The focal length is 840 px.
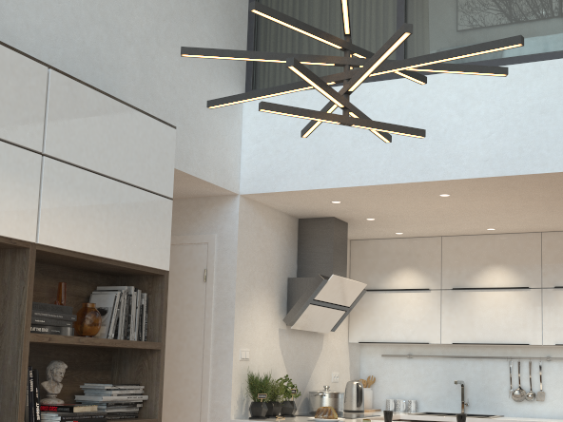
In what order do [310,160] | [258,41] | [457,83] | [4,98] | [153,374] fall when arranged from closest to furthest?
[4,98]
[153,374]
[457,83]
[310,160]
[258,41]

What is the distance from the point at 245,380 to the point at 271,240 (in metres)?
1.09

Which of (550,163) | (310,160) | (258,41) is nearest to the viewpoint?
(550,163)

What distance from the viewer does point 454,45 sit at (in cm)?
547

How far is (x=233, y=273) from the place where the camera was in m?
5.84

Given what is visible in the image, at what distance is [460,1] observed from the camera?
551 centimetres

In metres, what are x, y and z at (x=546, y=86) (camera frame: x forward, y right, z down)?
(5.10, 1.60, -0.76)

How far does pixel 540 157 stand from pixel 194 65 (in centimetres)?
225

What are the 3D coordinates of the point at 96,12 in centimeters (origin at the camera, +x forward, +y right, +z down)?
(465, -99, -106)

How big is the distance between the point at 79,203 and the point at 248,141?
225cm

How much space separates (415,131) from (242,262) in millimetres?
3210

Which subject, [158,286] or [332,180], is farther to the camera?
[332,180]

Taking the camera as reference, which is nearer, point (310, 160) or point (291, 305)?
point (310, 160)

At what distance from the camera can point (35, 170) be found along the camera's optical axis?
3651mm

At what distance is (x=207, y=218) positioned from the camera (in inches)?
237

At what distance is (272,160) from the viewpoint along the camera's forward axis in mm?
5864

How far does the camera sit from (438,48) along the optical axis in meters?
5.51

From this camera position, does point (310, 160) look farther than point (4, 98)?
Yes

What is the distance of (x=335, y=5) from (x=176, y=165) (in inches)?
66.1

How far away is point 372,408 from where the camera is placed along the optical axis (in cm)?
769

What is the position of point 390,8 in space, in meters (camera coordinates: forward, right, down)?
(5.73, 0.73, -1.36)

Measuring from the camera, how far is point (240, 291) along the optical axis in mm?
5861

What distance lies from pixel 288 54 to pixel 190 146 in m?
2.69
